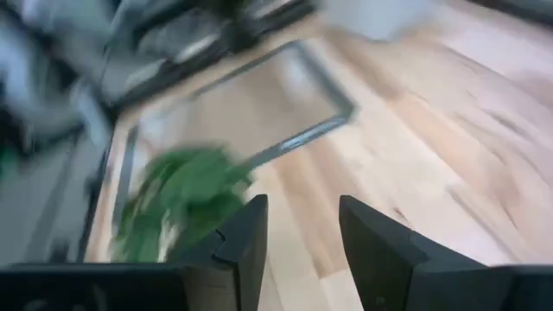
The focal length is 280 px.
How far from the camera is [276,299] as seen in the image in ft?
0.918

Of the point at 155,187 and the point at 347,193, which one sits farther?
the point at 347,193

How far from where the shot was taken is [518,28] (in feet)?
1.278

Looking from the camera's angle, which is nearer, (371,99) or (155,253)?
(155,253)

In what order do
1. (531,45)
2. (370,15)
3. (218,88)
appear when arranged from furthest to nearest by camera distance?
(218,88) > (370,15) > (531,45)

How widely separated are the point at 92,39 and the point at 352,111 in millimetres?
557

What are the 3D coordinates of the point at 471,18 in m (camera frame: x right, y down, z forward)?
(0.302, -0.217, 0.433)

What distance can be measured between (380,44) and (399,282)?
1.615 ft

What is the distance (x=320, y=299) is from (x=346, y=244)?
7.83 inches

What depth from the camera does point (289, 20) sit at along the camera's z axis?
0.645 m

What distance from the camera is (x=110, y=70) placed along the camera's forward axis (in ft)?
2.138

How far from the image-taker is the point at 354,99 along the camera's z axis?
0.417m

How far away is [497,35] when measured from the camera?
0.394 metres

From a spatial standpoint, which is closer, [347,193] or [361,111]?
[347,193]

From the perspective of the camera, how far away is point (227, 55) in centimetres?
65.0

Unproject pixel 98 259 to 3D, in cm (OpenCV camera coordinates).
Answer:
(-26.0, 14.7, 40.1)

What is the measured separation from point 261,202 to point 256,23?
64.4cm

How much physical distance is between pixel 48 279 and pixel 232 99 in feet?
1.703

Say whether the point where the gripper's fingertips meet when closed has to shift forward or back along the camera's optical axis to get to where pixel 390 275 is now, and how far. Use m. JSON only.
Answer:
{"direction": "back", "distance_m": 0.042}

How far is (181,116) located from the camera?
0.570 metres

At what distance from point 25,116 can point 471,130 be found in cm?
91.0

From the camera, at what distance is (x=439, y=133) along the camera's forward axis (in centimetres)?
33.4

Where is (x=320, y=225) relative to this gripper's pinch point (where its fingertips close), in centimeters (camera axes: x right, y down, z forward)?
(3.7, 5.7, 20.1)

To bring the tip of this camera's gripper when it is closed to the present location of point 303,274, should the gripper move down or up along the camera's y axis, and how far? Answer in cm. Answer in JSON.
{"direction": "down", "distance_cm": 10.0}

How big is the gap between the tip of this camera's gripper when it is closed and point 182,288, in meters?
0.077

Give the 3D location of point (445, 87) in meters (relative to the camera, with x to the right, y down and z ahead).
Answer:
(0.224, -0.093, 0.372)

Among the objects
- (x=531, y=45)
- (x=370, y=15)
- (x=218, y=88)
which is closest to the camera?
(x=531, y=45)
